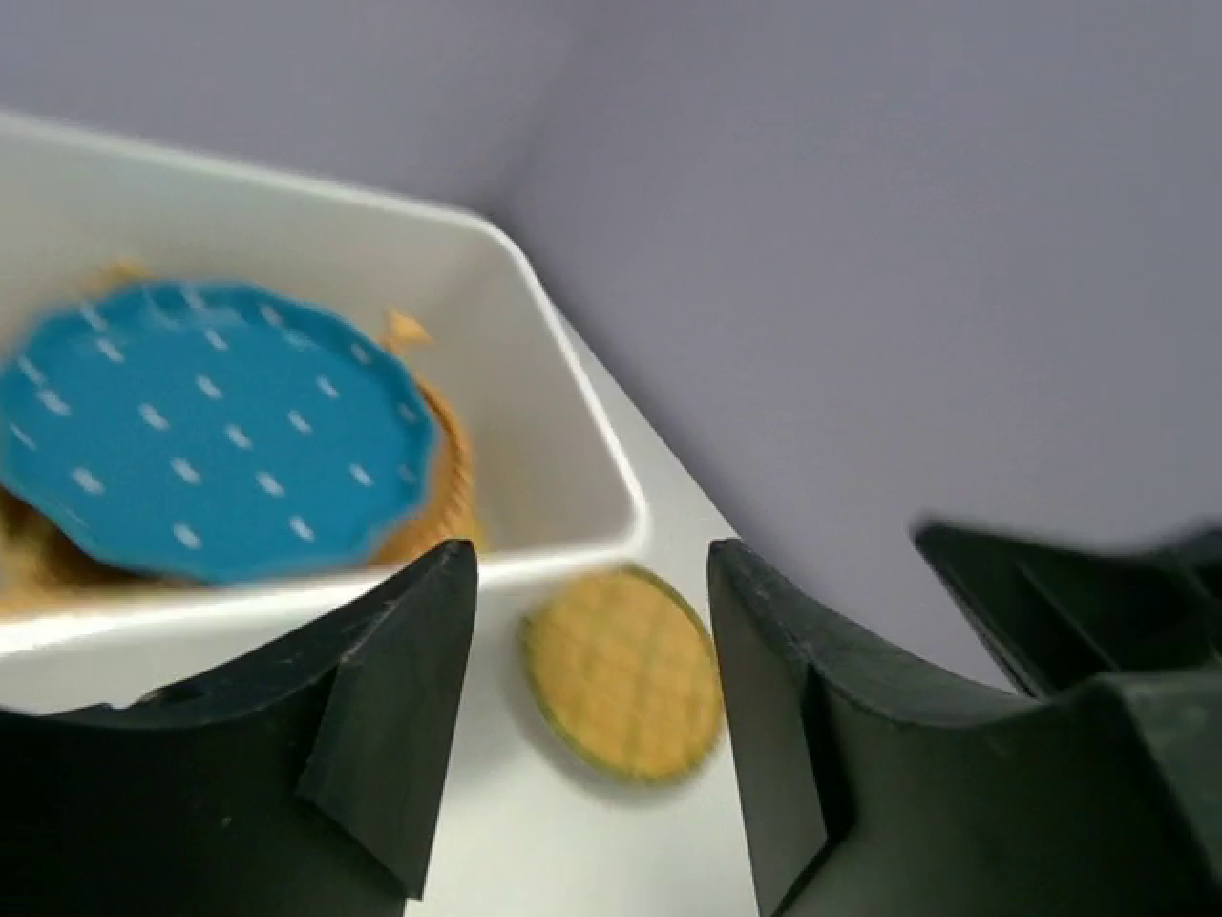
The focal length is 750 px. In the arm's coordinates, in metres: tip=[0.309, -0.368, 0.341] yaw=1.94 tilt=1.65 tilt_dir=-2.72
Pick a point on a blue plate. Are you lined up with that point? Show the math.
Blue plate: pixel (210, 430)
Going straight down, the gripper lands at: (310, 846)
Gap right in the image ≈ -0.097 m
Gap up in the image ≈ 0.175 m
Image right, in the arm's axes = (cos(yaw), sin(yaw)) = (cos(1.94), sin(1.94)) = (-0.361, 0.933)
Image up, in the arm's axes = (-sin(yaw), cos(yaw)) = (-0.933, -0.361)
Move = gap right × image right + gap up × image up = -0.097 × (-0.361, 0.933) + 0.175 × (-0.933, -0.361) = (-0.128, -0.154) m
New position = tip + move = (0.309, -0.368) + (-0.128, -0.154) = (0.181, -0.522) m
Distance to move = √((-0.128)² + (-0.154)²) = 0.200 m
Lined up (within 0.02 m)? 0.200 ≥ 0.02, so no
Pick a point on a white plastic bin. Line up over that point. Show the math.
White plastic bin: pixel (86, 199)
Going straight down, the gripper lands at: (310, 846)
Gap right in the image ≈ -0.199 m
Gap up in the image ≈ 0.276 m
Image right, in the arm's axes = (cos(yaw), sin(yaw)) = (cos(1.94), sin(1.94)) = (-0.361, 0.933)
Image up, in the arm's axes = (-sin(yaw), cos(yaw)) = (-0.933, -0.361)
Move = gap right × image right + gap up × image up = -0.199 × (-0.361, 0.933) + 0.276 × (-0.933, -0.361) = (-0.186, -0.285) m
New position = tip + move = (0.309, -0.368) + (-0.186, -0.285) = (0.123, -0.653) m
Distance to move = √((-0.186)² + (-0.285)²) = 0.340 m
Lined up to begin with (within 0.02 m)? 0.340 ≥ 0.02, so no
